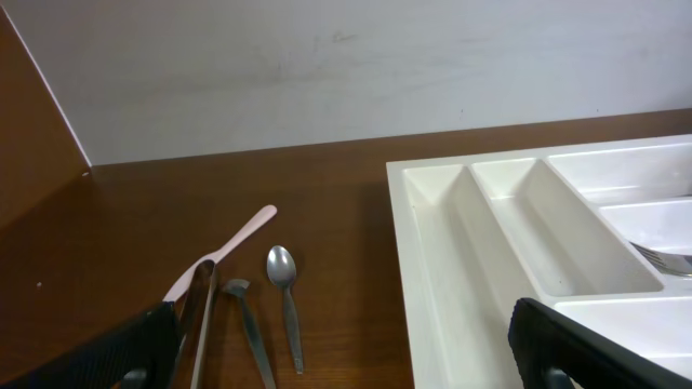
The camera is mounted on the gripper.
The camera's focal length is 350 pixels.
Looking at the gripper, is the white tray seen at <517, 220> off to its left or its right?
right

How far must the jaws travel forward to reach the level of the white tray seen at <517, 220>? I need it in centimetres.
26.0

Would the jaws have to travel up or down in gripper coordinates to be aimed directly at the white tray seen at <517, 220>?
down

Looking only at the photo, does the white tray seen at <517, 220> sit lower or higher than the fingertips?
Higher

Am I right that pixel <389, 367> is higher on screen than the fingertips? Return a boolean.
False

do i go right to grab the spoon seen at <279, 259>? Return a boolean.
False

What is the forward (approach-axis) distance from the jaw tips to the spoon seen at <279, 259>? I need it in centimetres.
20.0

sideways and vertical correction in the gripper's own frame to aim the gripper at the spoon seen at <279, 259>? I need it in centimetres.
left: 6.4, down: 12.8

